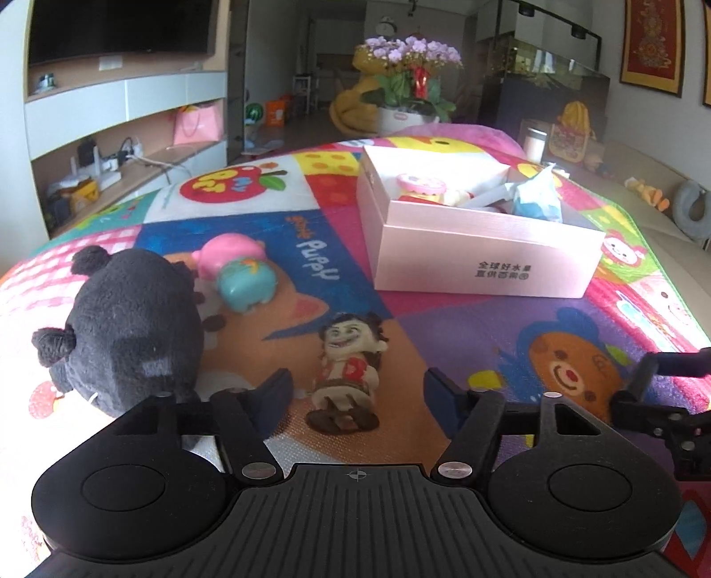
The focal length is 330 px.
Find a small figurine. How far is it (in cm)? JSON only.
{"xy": [245, 282], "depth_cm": 19.8}
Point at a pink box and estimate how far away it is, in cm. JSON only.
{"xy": [421, 247], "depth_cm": 22.0}
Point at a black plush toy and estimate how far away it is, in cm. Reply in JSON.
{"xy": [132, 340], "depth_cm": 10.6}
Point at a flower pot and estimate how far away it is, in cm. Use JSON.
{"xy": [391, 121], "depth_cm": 117.3}
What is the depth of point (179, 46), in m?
1.32
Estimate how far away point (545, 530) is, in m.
0.04
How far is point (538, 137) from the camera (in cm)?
82.1
